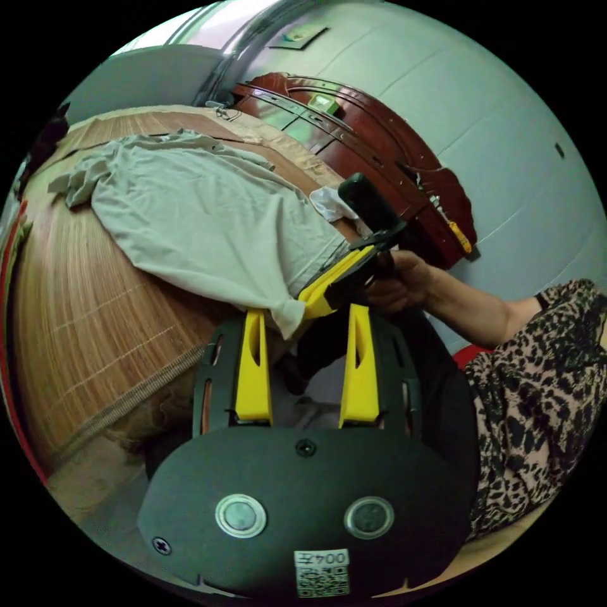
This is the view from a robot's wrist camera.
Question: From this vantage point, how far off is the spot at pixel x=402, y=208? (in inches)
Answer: The depth is 29.3 in.

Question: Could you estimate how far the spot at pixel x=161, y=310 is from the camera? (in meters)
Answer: Estimated at 0.157 m.

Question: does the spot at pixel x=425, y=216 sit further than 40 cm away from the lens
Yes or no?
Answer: Yes.

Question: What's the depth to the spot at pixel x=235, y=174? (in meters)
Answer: Somewhere near 0.376 m.

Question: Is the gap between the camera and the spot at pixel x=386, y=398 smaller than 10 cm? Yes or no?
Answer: Yes.

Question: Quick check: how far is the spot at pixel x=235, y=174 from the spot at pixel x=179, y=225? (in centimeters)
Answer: It's about 27.4 cm.

